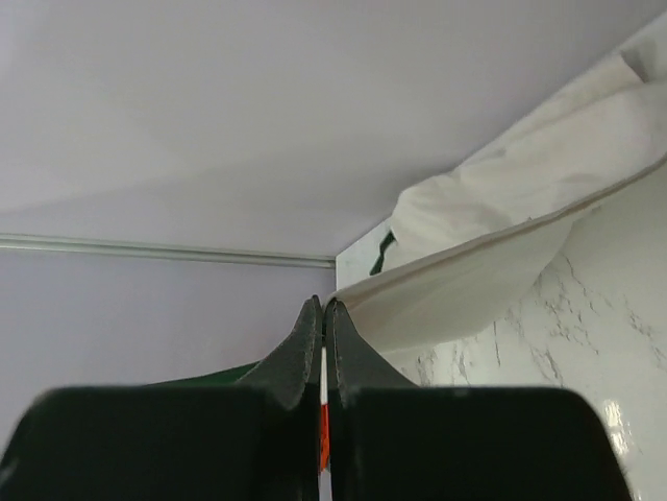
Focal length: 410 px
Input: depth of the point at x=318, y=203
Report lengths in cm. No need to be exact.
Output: 72 centimeters
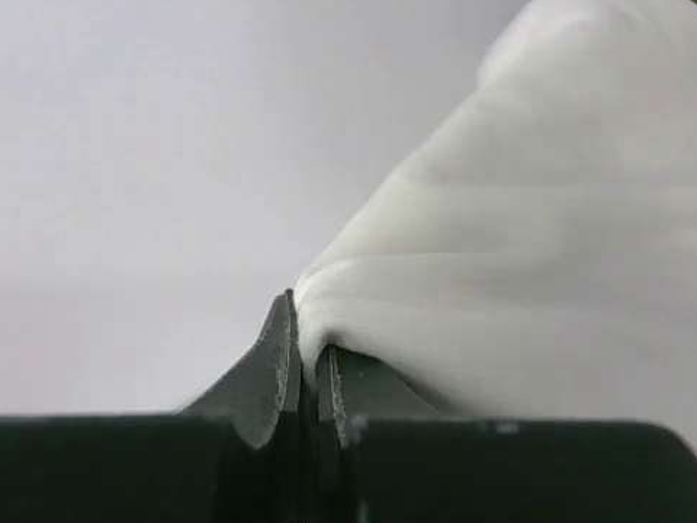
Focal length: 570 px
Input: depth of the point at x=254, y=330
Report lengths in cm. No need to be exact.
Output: 66 centimeters
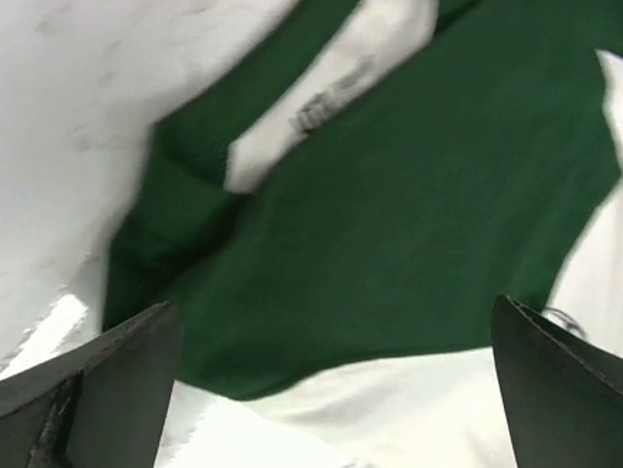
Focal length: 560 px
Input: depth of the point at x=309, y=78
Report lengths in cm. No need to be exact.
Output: 24 centimeters
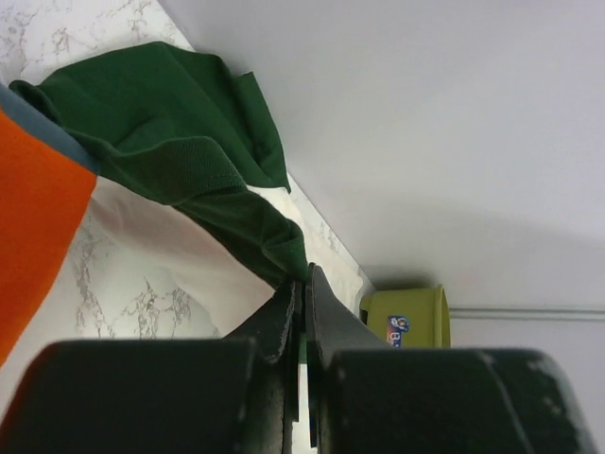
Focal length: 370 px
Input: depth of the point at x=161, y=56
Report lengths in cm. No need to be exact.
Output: 34 centimeters
